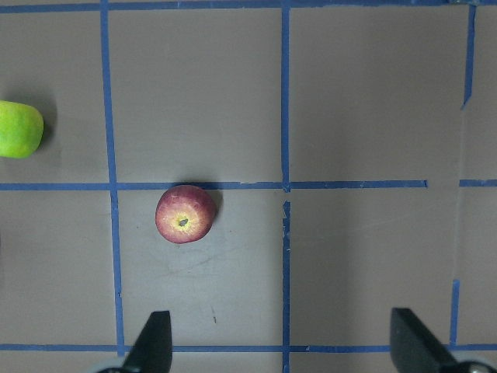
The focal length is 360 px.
Judging by the image, how wide do you think the red apple near (184, 215) is? No need to be exact. Say it as you would aloud.
three inches
The red apple near (184, 215) and the green apple near (16, 130): distance? No need to be exact. Say it as you would aloud.
nine inches
How far is the red apple near (184, 215) from where the picture was taken? No need to be exact. Say it as you would aloud.
eighteen inches
